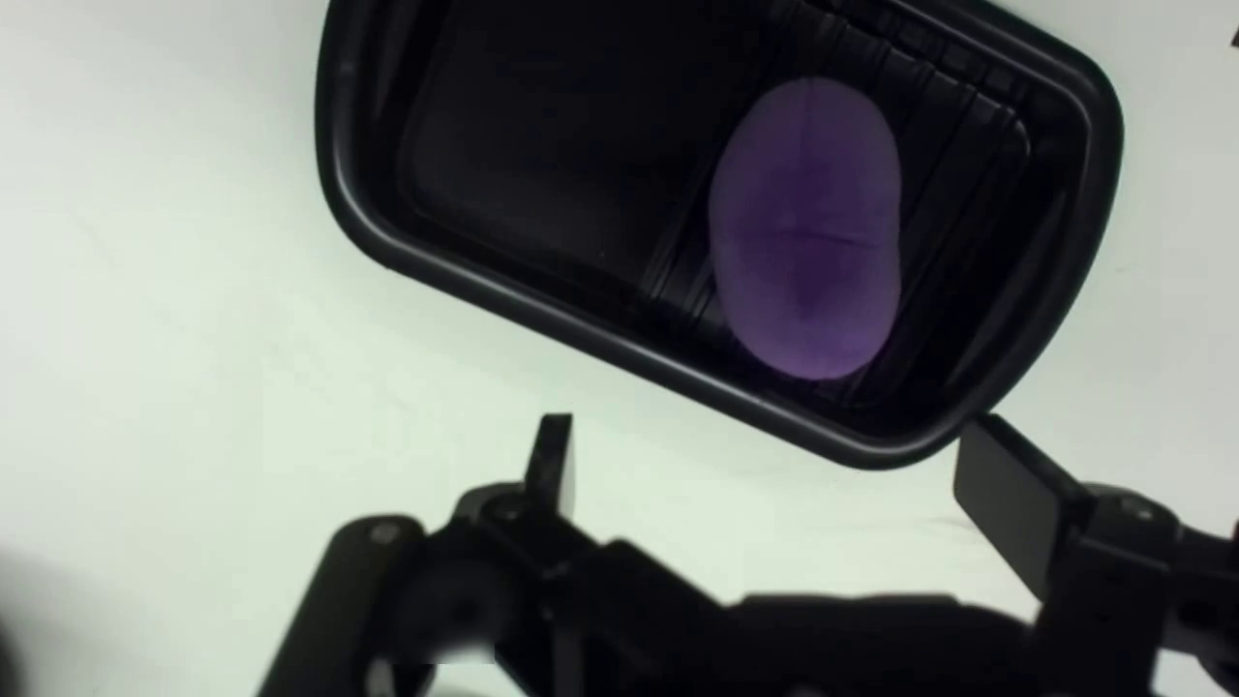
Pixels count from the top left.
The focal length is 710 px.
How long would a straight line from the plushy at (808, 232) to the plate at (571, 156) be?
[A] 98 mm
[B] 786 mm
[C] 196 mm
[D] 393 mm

[A] 98 mm

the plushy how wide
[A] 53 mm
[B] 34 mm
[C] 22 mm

[A] 53 mm

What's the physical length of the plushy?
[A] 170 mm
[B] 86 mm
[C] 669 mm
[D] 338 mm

[B] 86 mm

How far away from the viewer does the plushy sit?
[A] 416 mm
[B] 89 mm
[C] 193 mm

[C] 193 mm

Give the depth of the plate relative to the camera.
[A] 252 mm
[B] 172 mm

[A] 252 mm

